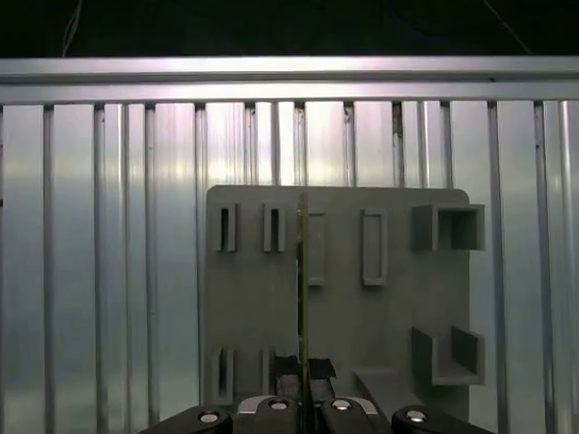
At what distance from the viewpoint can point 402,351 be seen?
33.1cm

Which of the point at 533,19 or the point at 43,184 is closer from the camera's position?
the point at 43,184

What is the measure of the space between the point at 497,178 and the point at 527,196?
29 millimetres

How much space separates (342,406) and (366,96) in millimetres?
276

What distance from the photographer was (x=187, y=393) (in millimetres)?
325

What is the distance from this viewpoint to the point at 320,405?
0.394ft

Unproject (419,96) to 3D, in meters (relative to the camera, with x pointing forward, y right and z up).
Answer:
(0.346, 0.106, 0.099)

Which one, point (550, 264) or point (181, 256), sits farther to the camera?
point (550, 264)

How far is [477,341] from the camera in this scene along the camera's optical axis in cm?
30.0

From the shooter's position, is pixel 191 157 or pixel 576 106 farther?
pixel 576 106

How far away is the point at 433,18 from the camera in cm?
119.1

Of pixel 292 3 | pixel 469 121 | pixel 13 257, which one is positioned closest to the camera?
pixel 13 257

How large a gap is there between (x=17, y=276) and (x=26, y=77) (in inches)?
6.19

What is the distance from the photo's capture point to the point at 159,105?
1.085 ft

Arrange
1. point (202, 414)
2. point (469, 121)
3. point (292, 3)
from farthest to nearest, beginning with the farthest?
point (292, 3) > point (469, 121) > point (202, 414)

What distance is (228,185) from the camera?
325 millimetres

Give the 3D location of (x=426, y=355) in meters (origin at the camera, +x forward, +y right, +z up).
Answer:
(0.305, 0.098, -0.100)

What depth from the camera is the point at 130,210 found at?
1.073 feet

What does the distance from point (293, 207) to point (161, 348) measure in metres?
0.150

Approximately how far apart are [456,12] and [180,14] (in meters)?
0.774

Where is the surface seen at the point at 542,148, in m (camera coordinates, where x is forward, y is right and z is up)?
(0.357, 0.211, 0.057)

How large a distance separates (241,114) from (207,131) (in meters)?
0.030

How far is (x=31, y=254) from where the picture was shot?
1.047 ft
